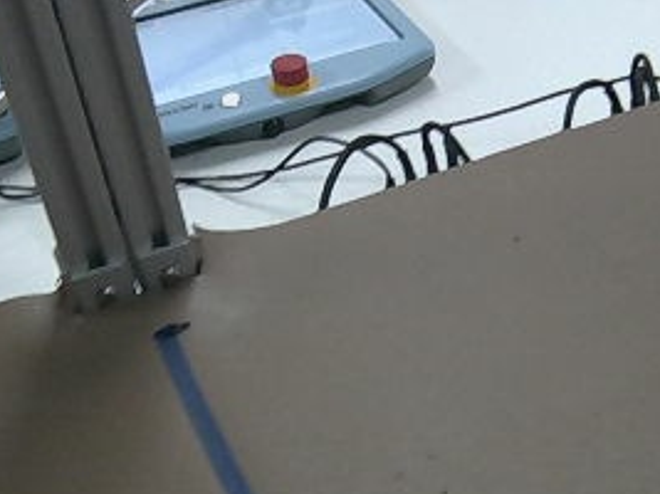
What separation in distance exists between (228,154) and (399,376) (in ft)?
1.286

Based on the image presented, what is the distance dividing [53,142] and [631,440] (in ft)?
0.926

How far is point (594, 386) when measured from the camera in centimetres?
49.5

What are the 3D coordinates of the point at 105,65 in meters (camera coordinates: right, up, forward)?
(-0.097, 0.078, 0.512)

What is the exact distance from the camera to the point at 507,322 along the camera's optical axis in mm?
537

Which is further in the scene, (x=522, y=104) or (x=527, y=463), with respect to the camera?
(x=522, y=104)

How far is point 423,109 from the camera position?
90.2 centimetres

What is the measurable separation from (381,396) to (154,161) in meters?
0.153

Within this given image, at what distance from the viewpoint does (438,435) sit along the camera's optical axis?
19.04 inches

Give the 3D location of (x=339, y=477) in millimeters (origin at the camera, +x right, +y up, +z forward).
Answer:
(4, -96, 471)

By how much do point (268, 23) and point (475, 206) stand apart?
0.433 meters

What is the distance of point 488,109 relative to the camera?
89.1 centimetres

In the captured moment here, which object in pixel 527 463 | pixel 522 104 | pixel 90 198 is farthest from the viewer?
pixel 522 104

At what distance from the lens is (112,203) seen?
0.548 m

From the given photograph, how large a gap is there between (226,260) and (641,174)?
9.01 inches

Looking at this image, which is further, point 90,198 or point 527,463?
point 90,198

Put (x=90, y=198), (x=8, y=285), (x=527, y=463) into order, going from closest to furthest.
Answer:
(x=527, y=463) < (x=90, y=198) < (x=8, y=285)

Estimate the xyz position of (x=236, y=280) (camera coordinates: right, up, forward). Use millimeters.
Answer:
(-47, -17, 586)

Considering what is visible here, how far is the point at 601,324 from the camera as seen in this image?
1.730 feet

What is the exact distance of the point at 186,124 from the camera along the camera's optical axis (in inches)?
34.13

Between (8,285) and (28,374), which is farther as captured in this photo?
(8,285)

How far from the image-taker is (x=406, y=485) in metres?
0.463
